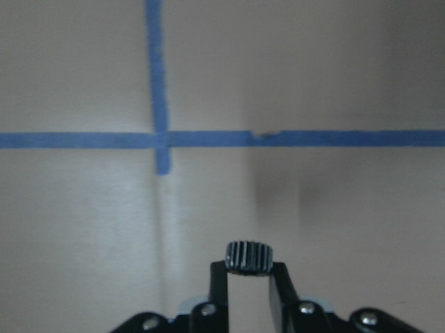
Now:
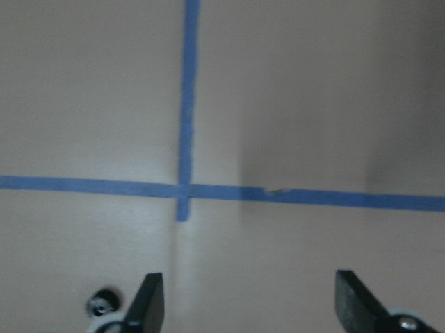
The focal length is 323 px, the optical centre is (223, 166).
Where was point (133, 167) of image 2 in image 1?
[101, 115]
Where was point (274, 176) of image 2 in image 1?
[262, 117]
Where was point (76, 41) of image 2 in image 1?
out of view
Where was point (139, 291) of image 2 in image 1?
on the gripper
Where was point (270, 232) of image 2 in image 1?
[260, 180]
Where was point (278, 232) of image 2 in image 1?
[268, 180]
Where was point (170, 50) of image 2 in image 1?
out of view
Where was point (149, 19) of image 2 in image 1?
out of view
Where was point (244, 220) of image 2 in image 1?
[230, 168]
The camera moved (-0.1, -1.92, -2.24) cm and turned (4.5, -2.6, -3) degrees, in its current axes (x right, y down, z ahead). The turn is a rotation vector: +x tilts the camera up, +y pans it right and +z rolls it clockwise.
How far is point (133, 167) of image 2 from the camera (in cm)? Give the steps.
Match in image 1: (101, 115)
Lens distortion: small
Corrected for the turn = (101, 115) rotated by (-4.5, 2.6, 3) degrees = (121, 136)
Parallax in y = 136 - 167 = -31 px
Pixels from centre = 136 - 166 = -30 px
Depth = (focal length * move down - pixels from centre * move ahead) / parallax = (323 * (-1.92) - (-30) * (-2.24)) / (-31) = (-620.16 - 67.2) / (-31) = -687.36 / (-31) = 22.2 cm
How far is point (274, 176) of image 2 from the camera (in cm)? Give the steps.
Match in image 1: (262, 117)
Lens distortion: small
Corrected for the turn = (262, 117) rotated by (-4.5, 2.6, 3) degrees = (278, 145)
Parallax in y = 145 - 176 = -31 px
Pixels from centre = 145 - 166 = -21 px
Depth = (focal length * move down - pixels from centre * move ahead) / parallax = (323 * (-1.92) - (-21) * (-2.24)) / (-31) = (-620.16 - 47.04) / (-31) = -667.2 / (-31) = 21.5 cm
